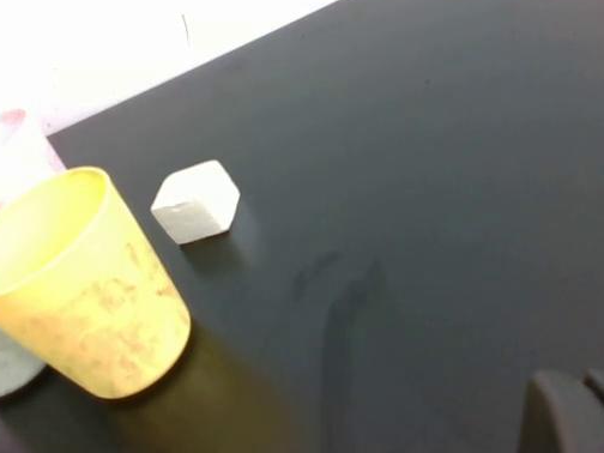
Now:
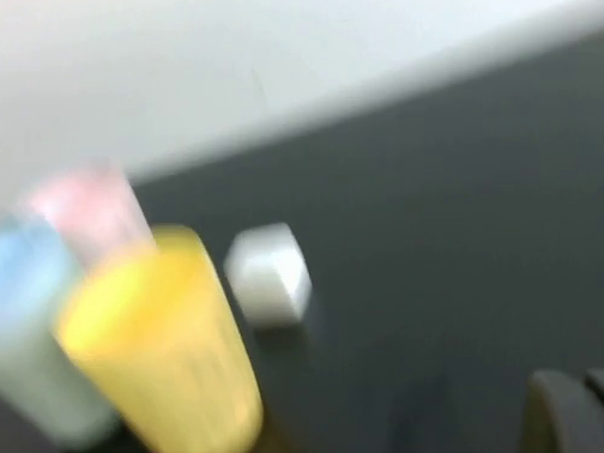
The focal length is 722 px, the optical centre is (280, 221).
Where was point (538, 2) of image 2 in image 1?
out of view
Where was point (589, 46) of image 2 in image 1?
out of view
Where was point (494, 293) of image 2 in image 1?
[423, 159]
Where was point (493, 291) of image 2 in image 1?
[421, 158]
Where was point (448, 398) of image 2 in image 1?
[381, 275]
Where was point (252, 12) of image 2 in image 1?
out of view
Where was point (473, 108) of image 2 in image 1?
out of view
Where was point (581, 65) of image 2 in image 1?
out of view
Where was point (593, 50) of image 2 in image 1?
out of view
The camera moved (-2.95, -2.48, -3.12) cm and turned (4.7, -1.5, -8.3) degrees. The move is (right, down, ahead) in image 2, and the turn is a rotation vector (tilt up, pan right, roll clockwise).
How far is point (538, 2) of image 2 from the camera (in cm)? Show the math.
Match in image 1: out of view, so can't triangulate
Depth by eye ≈ 57.2 cm
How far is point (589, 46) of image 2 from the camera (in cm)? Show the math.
Match in image 1: out of view, so can't triangulate
Depth by eye ≈ 48.5 cm
